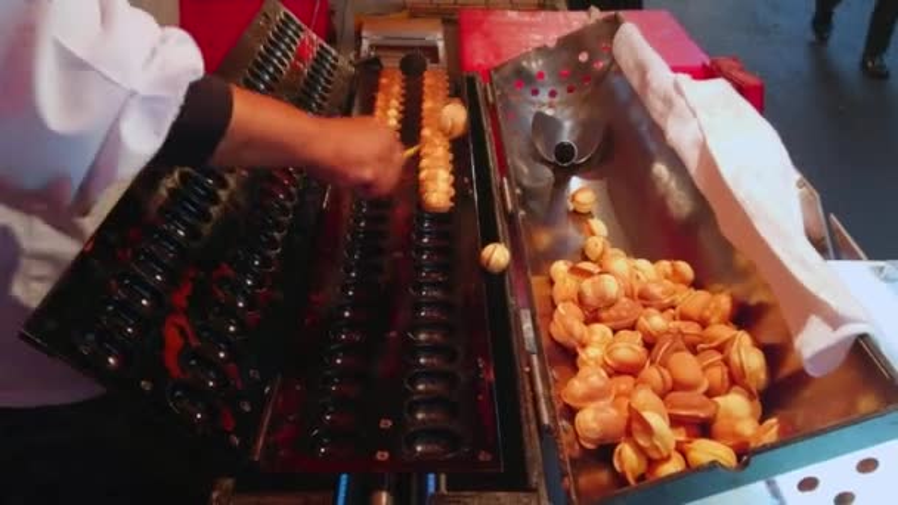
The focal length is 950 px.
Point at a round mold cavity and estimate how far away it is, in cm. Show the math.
Pixel: (433, 443)
Edge pixels: (406, 443), (460, 443)
Span in pixels = 460 - 406 = 54 px
Actual span ≈ 4.2 cm
Depth = focal length * actual span / span in pixels = 950 * 4.2 / 54 = 73.9 cm
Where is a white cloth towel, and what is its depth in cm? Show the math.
Pixel: (749, 198)
Edge pixels: (631, 24), (847, 352)
Span in pixels = sqrt((847 - 631)^2 + (352 - 24)^2) = 393 px
Actual span ≈ 39.0 cm
Depth = focal length * actual span / span in pixels = 950 * 39.0 / 393 = 94.3 cm
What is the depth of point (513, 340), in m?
0.862
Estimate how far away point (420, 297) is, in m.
0.873
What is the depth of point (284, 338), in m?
0.837
